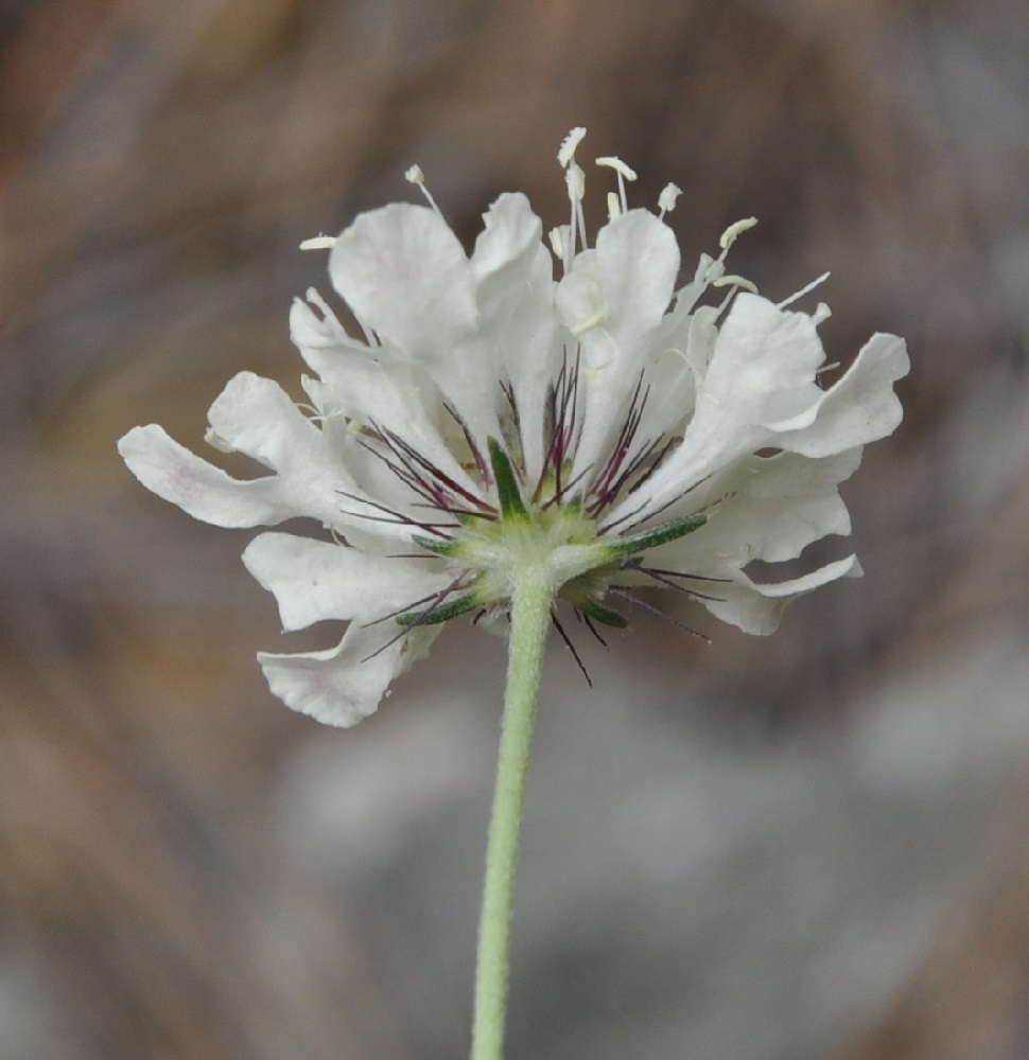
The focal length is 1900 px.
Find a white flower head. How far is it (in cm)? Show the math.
Position in the image: (527, 437)
Edges: (145, 484), (904, 373)
Span in the image = √((904 - 145)² + (484 - 373)²) = 767 px
True span ≈ 3.2 cm
Distance from the camera = focal length × true span / span in the image = 1900 × 3.2 / 767 = 7.9 cm
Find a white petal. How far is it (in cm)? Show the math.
Position in the image: (616, 318)
Edges: (585, 466), (638, 210)
Span in the image = √((638 - 585)² + (466 - 210)²) = 261 px
True span ≈ 1.1 cm
Distance from the camera = focal length × true span / span in the image = 1900 × 1.1 / 261 = 8.0 cm
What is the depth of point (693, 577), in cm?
8.3
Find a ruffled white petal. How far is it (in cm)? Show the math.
Position in the image: (743, 394)
Edges: (615, 517), (802, 314)
Span in the image = √((802 - 615)² + (517 - 314)²) = 276 px
True span ≈ 1.1 cm
Distance from the camera = focal length × true span / span in the image = 1900 × 1.1 / 276 = 7.6 cm
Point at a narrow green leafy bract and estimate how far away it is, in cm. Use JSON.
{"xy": [658, 535], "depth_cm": 7.6}
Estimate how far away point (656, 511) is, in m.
0.079
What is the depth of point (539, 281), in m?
0.078
